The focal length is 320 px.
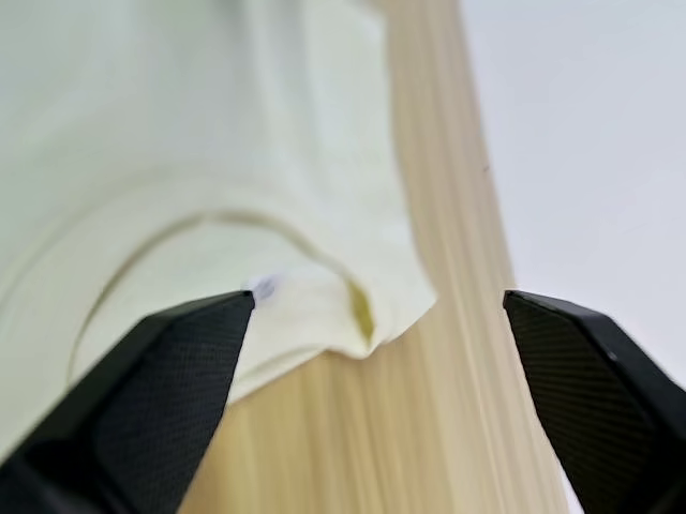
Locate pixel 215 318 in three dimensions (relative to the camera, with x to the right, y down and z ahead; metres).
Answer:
(-0.033, 0.011, 0.079)

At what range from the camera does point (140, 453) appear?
0.067 m

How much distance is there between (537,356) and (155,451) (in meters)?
0.090

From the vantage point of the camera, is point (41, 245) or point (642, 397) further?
point (41, 245)

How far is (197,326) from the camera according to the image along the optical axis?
0.072m

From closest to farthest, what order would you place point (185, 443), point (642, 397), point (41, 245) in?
1. point (642, 397)
2. point (185, 443)
3. point (41, 245)

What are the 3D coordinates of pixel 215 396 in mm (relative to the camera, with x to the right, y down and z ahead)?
(-33, 31, 81)

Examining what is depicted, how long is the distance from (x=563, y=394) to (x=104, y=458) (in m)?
0.092

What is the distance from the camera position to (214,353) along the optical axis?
7.9 cm

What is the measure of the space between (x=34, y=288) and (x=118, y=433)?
0.132 meters

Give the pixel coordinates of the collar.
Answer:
(215, 269)

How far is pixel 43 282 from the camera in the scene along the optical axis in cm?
14.8

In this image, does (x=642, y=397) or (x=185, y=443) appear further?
(x=185, y=443)

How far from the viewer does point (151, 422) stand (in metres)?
0.067

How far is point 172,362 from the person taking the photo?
6.7cm

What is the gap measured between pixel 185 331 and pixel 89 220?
140mm

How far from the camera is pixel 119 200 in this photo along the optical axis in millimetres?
169

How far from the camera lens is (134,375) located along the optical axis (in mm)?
61
